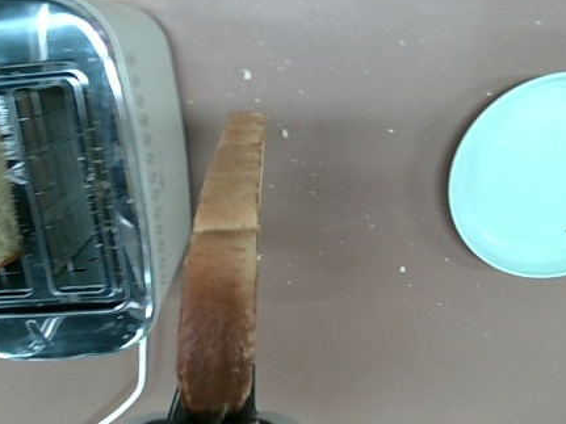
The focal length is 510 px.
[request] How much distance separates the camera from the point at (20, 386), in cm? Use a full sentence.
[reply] From the viewpoint of this photo, the point at (20, 386) is 57.7 cm away.
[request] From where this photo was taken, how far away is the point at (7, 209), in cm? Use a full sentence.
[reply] From the lens, the point at (7, 209) is about 33.0 cm away.
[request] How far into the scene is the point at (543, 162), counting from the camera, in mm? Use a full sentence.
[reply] In camera coordinates, the point at (543, 162) has a depth of 492 mm.
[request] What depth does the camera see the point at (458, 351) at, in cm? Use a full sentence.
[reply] From the lens, the point at (458, 351) is about 56.9 cm away.
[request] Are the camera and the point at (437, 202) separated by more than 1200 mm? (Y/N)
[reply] N
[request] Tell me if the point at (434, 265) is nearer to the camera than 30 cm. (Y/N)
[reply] N
